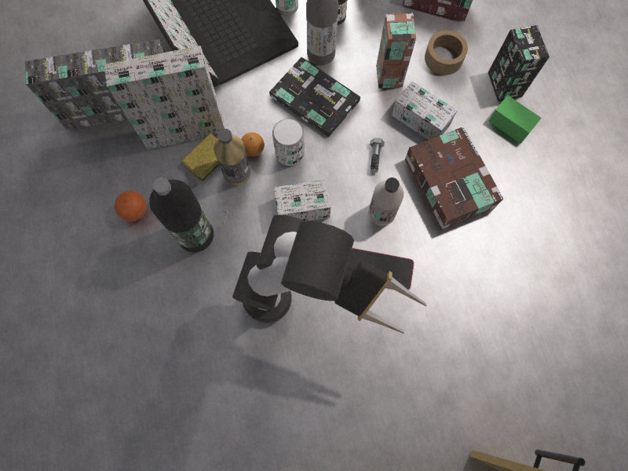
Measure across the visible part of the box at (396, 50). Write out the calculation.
Actual size ≈ 8.1 cm
Edge pixels: (379, 47), (411, 53)
Size in pixels = √((411 - 379)² + (53 - 47)²) = 33 px
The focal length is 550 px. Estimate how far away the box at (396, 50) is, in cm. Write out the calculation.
Distance from the camera = focal length · actual size / size in pixels = 550 · 8.1 / 33 = 135.0 cm
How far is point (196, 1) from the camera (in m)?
1.493
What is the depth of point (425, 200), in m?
1.336
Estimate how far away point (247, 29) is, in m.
1.467
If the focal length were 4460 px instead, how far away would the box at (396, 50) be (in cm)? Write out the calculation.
Distance from the camera = focal length · actual size / size in pixels = 4460 · 8.1 / 33 = 1094.7 cm
